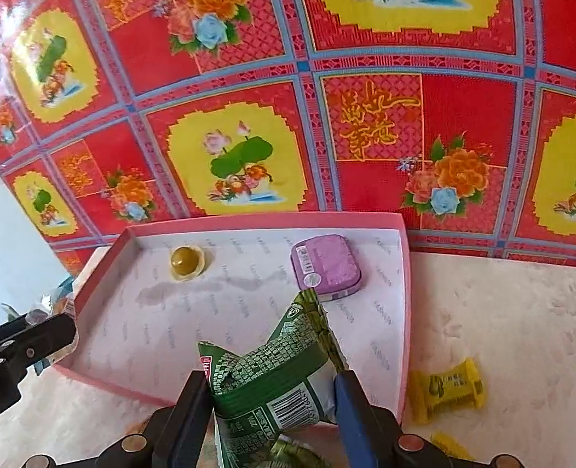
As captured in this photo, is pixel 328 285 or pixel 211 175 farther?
pixel 211 175

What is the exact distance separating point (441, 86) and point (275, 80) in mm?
108

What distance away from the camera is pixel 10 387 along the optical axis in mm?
89

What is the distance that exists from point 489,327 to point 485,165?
11.4 centimetres

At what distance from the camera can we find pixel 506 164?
20.2 centimetres

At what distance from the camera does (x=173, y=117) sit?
0.822 ft

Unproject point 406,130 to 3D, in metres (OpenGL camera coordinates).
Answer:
(0.081, 0.073, -0.214)

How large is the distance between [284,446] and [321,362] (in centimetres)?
8.0

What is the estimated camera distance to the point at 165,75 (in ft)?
0.740

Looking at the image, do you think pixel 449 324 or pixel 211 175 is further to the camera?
pixel 211 175

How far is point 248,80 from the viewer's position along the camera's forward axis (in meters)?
0.218

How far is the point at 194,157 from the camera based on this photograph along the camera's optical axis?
27.4 centimetres

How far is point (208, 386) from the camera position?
0.102 metres

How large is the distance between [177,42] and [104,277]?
230 mm

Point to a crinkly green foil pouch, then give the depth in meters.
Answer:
(275, 385), 0.100 meters

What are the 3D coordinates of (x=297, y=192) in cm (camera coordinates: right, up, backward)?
(0.7, 3.4, -27.4)

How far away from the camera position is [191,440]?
74 millimetres
